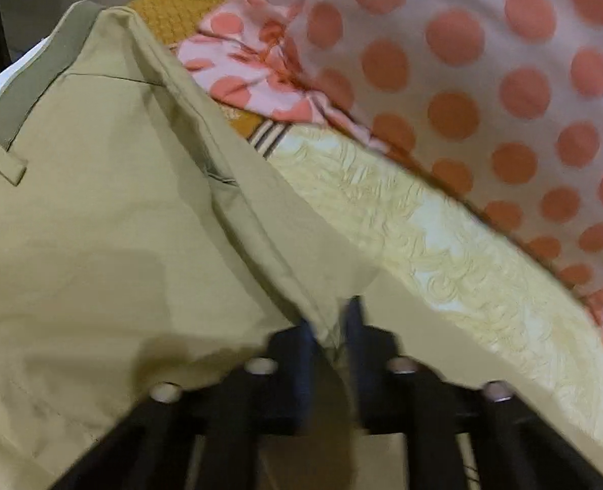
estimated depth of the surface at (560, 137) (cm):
11
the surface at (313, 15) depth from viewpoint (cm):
14
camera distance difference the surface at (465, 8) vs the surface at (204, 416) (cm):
3
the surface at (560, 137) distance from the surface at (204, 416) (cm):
19
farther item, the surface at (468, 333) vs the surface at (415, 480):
surface at (468, 333)
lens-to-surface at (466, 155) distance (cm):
15
